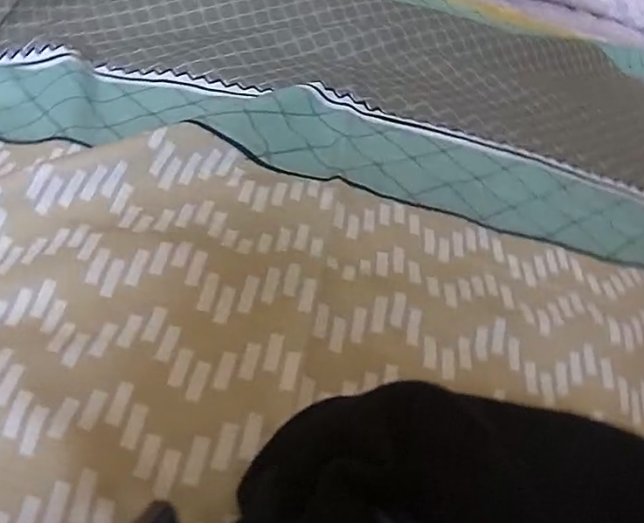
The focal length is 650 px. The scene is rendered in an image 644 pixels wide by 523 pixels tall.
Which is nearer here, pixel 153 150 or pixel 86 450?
pixel 86 450

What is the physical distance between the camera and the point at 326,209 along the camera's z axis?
29.6cm

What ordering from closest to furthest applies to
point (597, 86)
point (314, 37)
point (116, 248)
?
point (116, 248), point (314, 37), point (597, 86)

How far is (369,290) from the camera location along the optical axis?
0.262 meters

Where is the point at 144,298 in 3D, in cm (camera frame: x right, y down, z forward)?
(-6.4, 1.3, 23.1)

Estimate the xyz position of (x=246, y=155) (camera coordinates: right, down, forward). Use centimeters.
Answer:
(-3.6, -5.2, 31.3)

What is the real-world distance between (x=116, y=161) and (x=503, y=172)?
0.211 metres

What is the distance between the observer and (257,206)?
0.939 feet

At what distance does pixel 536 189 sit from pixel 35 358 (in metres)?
0.280

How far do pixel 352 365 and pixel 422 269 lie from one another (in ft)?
0.226

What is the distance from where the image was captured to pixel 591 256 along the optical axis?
32.1 cm

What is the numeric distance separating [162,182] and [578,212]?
22.6 cm

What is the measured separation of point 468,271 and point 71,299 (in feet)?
0.549

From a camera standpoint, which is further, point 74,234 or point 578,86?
point 578,86

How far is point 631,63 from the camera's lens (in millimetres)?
599

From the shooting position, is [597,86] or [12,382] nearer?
[12,382]

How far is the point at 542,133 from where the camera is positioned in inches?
16.39

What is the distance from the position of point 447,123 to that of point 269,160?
133 millimetres

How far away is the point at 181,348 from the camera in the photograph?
218 millimetres

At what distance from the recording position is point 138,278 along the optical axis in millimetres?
237

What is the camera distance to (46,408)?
0.617 feet

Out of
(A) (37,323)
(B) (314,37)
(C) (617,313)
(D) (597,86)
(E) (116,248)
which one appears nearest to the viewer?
(A) (37,323)

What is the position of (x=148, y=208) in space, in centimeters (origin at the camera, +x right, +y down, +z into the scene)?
(-7.3, -2.4, 26.9)
